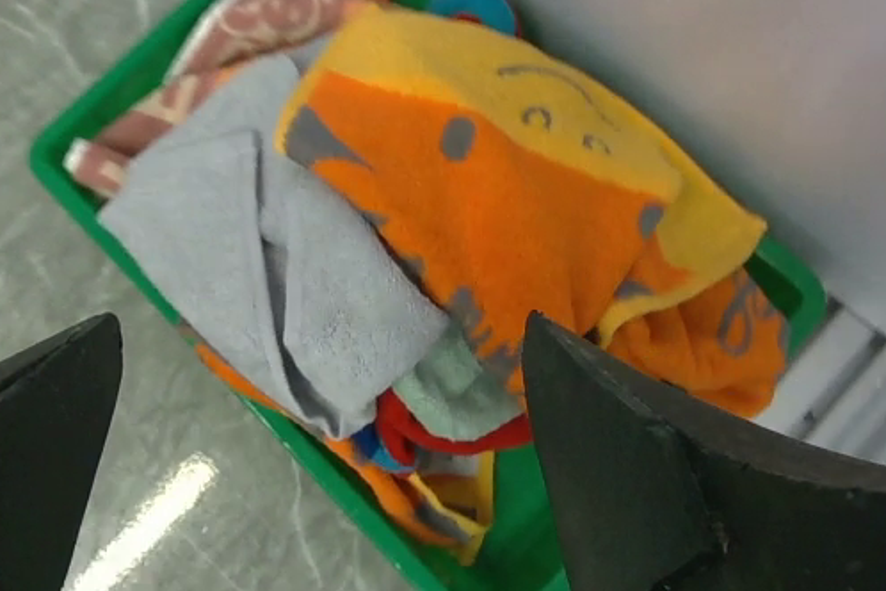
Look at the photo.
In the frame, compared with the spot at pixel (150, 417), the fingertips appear higher.
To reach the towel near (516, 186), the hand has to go right.
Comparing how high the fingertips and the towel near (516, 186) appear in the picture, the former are lower.
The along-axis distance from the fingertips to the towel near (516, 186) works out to 12.3 cm.
